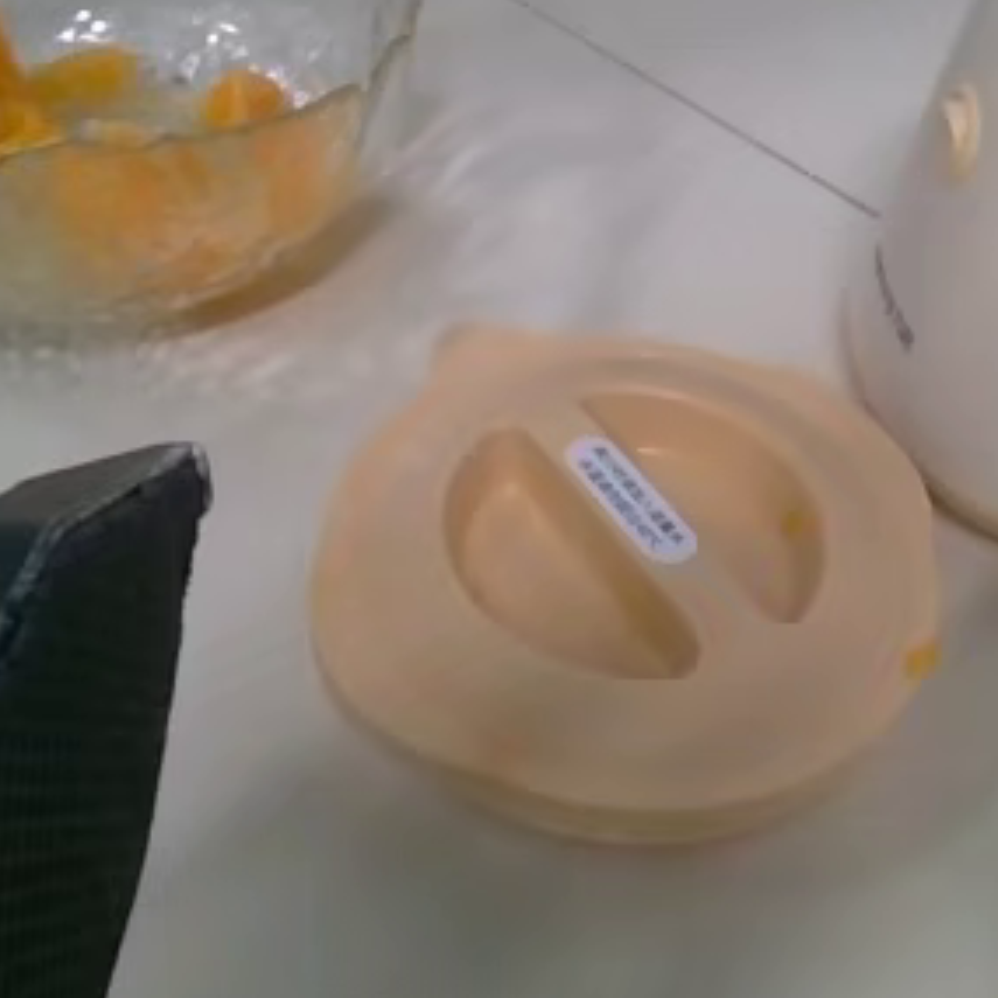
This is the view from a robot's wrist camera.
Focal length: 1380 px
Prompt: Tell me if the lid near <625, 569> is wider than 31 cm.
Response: No

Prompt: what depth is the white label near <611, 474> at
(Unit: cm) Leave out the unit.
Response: 30.3

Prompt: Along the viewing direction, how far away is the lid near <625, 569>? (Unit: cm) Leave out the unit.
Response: 28.6

